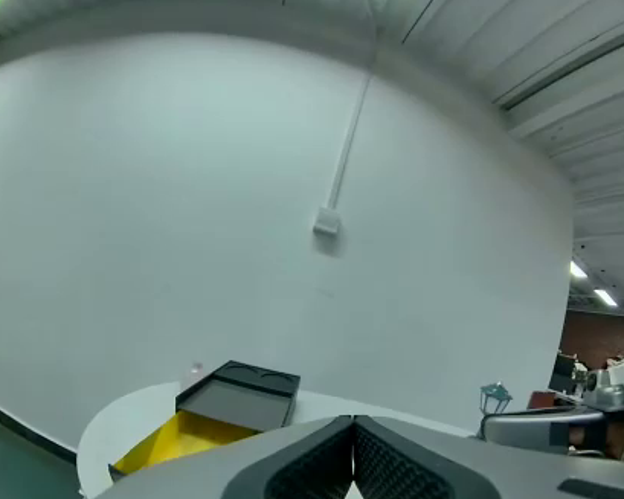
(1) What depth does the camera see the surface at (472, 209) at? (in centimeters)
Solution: Close to 103.5 centimeters.
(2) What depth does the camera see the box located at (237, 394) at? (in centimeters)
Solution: Close to 43.0 centimeters.
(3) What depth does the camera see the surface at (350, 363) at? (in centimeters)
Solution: Close to 84.1 centimeters.
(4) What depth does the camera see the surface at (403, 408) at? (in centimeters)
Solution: Close to 83.3 centimeters.
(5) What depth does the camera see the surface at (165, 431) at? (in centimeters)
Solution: Close to 28.7 centimeters.
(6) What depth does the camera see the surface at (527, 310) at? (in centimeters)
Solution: Close to 101.2 centimeters.
